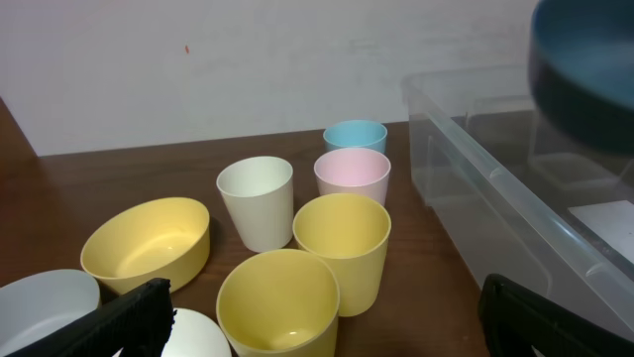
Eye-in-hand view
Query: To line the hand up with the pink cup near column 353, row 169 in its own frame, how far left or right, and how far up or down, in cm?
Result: 3.7 centimeters right; 7.4 centimeters down
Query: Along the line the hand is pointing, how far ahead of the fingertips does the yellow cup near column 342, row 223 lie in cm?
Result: 17.5 centimeters
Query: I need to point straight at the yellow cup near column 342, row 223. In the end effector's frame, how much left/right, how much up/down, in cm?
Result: 2.1 centimeters right; 9.3 centimeters down
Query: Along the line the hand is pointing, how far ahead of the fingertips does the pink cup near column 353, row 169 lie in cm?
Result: 25.4 centimeters
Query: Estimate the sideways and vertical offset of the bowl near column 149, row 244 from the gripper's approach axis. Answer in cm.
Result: 19.6 centimeters left; 15.7 centimeters down
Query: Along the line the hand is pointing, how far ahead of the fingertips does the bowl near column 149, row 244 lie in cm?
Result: 22.6 centimeters
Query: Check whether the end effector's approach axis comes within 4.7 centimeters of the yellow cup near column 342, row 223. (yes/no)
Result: No
